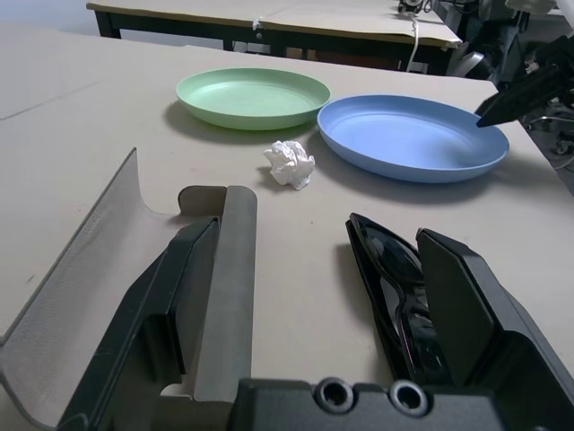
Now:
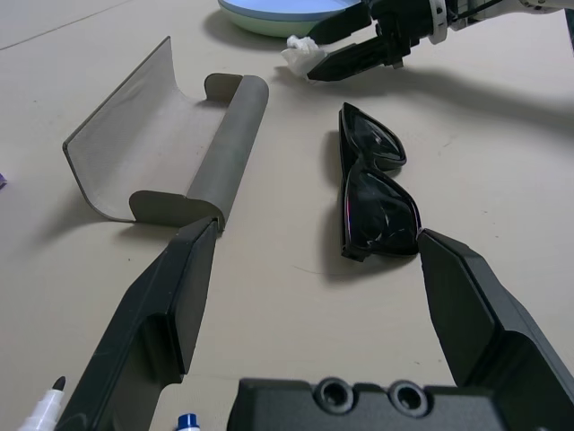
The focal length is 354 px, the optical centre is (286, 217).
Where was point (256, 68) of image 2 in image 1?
[232, 168]
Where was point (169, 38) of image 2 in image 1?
[134, 150]
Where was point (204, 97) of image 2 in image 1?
[177, 212]
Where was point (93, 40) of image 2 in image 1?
[30, 141]
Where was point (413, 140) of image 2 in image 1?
hidden
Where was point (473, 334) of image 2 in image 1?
on the gripper
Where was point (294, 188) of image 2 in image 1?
[317, 335]
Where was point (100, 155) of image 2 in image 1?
[50, 338]
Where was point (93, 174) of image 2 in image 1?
[39, 372]
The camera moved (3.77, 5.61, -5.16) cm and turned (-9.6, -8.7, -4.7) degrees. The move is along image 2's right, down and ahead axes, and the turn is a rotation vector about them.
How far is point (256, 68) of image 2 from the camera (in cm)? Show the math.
In image 1: (232, 168)
Lens distortion: small
Corrected for the turn = (232, 168) rotated by (9.6, 8.7, 4.7) degrees = (292, 104)
Disparity in x = 292 - 256 = 36 px
Pixels from centre = 292 - 286 = 6 px
Depth = (focal length · move right - pixels from centre · move ahead) / disparity = (354 · 3.77 - 6 · (-5.16)) / 36 = (1334.58 - (-30.96)) / 36 = 1365.54 / 36 = 37.9 cm
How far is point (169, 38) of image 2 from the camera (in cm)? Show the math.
In image 1: (134, 150)
Lens distortion: small
Corrected for the turn = (134, 150) rotated by (9.6, 8.7, 4.7) degrees = (197, 81)
Disparity in y = 81 - 38 = 43 px
Pixels from centre = 81 - 217 = -136 px
Depth = (focal length · move down - pixels from centre · move ahead) / disparity = (354 · 5.61 - (-136) · (-5.16)) / 43 = (1985.94 - 701.76) / 43 = 1284.18 / 43 = 29.9 cm
